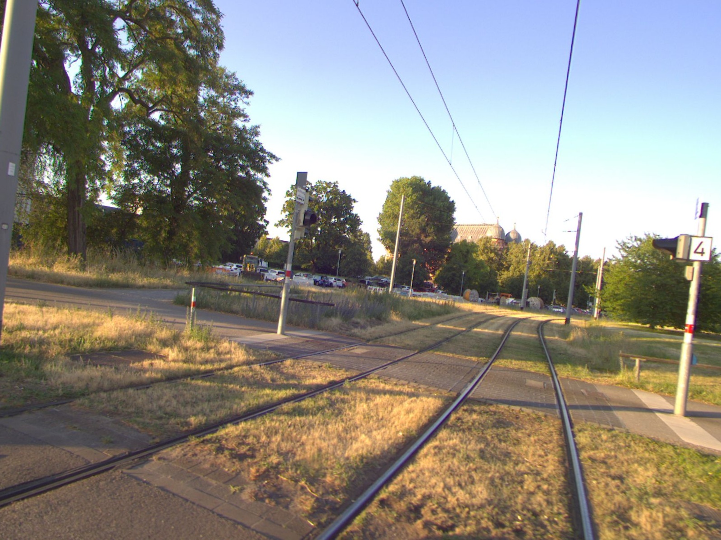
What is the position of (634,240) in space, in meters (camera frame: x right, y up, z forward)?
(25.60, 2.65, 42.41)

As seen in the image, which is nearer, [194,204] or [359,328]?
[359,328]

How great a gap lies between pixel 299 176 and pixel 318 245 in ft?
210

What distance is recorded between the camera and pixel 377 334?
524 inches

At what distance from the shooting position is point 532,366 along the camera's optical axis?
11.6m

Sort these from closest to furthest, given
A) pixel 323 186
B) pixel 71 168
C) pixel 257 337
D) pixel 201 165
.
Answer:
pixel 257 337
pixel 71 168
pixel 201 165
pixel 323 186

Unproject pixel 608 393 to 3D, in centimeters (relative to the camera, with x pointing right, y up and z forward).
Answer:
(486, -235, 882)

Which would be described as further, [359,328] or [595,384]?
[359,328]

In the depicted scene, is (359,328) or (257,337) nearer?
(257,337)

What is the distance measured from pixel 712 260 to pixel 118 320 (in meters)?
10.5

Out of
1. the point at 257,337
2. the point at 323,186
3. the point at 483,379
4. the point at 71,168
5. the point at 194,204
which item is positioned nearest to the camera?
the point at 483,379

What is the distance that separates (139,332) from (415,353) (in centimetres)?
625

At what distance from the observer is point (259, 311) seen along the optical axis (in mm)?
13251

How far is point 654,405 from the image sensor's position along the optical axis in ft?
26.6

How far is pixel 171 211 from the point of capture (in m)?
23.7

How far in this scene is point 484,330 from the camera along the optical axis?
20377 millimetres

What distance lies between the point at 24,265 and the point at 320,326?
11073 millimetres

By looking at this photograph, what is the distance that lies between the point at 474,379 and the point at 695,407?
4.17m

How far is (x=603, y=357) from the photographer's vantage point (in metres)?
14.3

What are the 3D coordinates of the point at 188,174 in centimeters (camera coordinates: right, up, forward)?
(-993, 531, 2549)

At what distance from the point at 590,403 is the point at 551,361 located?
5.69m

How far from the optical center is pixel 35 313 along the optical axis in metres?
7.57

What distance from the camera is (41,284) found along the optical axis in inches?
520
